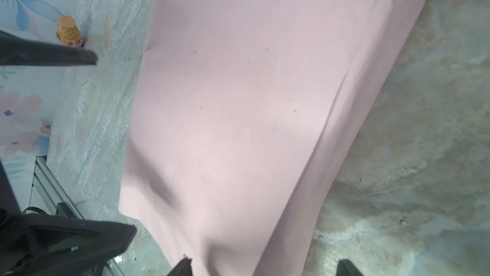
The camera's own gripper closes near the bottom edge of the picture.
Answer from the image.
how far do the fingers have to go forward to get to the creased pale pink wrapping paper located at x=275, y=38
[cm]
4.0
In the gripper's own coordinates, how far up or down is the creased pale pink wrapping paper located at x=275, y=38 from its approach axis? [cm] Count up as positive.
8.6
